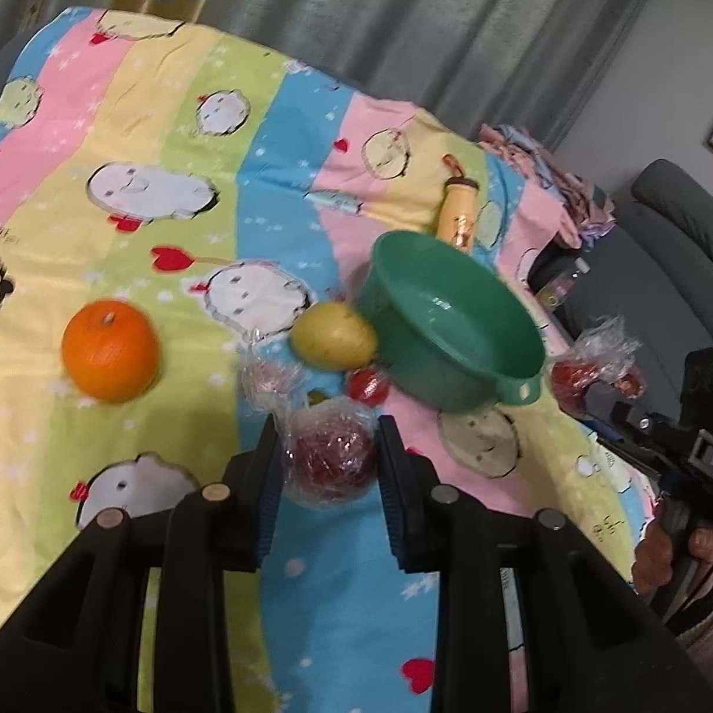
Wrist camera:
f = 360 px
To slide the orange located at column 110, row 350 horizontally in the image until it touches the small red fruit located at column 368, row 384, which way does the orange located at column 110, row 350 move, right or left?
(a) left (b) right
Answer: (b) right
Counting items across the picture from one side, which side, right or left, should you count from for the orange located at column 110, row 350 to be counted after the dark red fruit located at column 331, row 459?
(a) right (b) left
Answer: (a) right
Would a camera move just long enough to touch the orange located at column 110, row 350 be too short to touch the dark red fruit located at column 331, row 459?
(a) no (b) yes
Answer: (a) no
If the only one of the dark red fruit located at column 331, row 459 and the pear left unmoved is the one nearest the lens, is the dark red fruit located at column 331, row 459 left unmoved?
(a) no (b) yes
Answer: (b) yes
